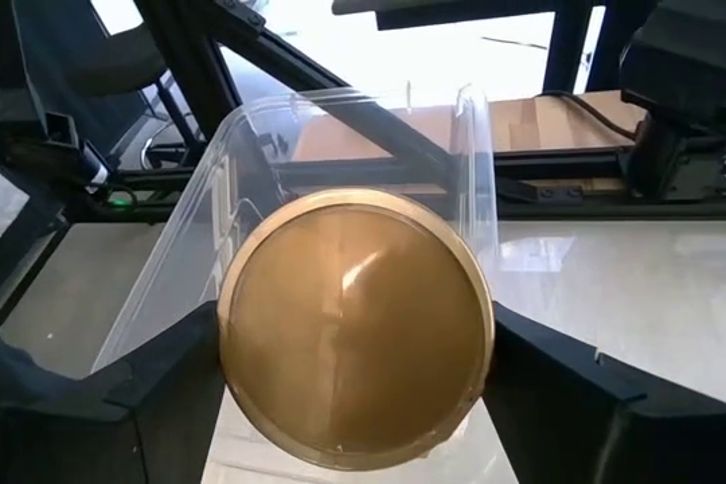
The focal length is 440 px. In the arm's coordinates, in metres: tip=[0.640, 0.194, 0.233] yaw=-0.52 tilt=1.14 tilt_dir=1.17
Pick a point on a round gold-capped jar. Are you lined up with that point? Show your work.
Round gold-capped jar: pixel (356, 348)
Where the gripper would land if it went straight down: (352, 316)
Gap right in the picture ≈ 0.002 m
Gap up in the picture ≈ -0.015 m
Picture right, in the arm's axes = (cos(yaw), sin(yaw)) = (cos(-0.52), sin(-0.52)) = (0.868, -0.497)
Picture up, in the arm's axes = (-sin(yaw), cos(yaw)) = (0.497, 0.868)
Move = gap right · picture right + gap up · picture up = 0.002 · (0.868, -0.497) + (-0.015) · (0.497, 0.868) = (-0.006, -0.014) m
Target = tip + move = (0.640, 0.194) + (-0.006, -0.014) = (0.634, 0.180) m
Distance to move = √((-0.006)² + (-0.014)²) = 0.015 m
Lined up (within 0.02 m)? 0.015 < 0.02, so yes
